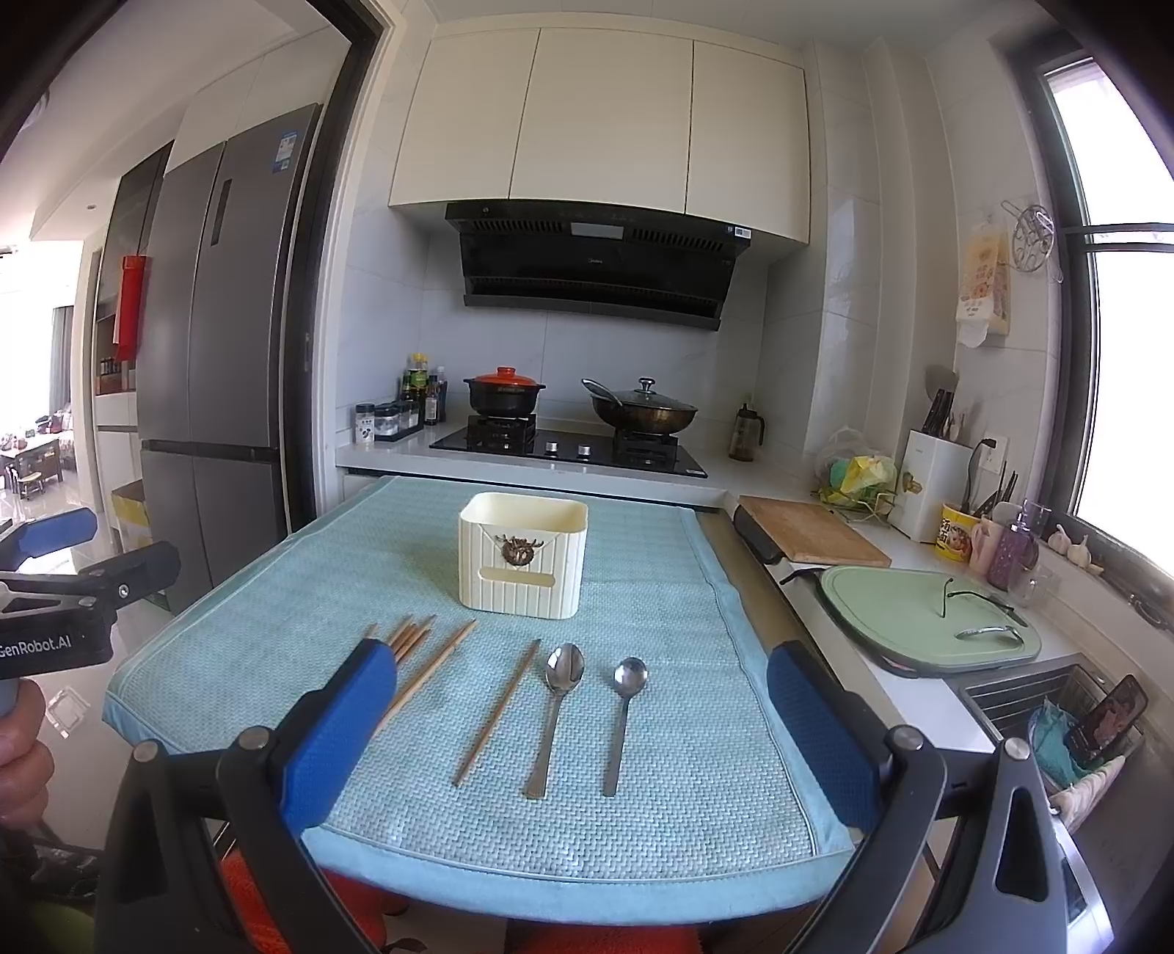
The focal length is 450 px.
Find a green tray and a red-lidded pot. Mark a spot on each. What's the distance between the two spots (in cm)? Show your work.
Green tray: at (890, 610), depth ~ 49.6 cm
Red-lidded pot: at (507, 392), depth ~ 126.9 cm
Gap in the image plane ~ 79.2 cm
Depth gap = 126.9 - 49.6 = 77.3 cm
Straight-line distance = sqrt(gap in the image plane**2 + depth gap**2) = sqrt(79.2**2 + 77.3**2) = 110.7 cm
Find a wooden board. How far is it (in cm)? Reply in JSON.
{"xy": [805, 531], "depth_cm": 76.6}
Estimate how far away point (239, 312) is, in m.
0.92
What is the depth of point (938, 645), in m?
0.41
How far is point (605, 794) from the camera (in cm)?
32.4
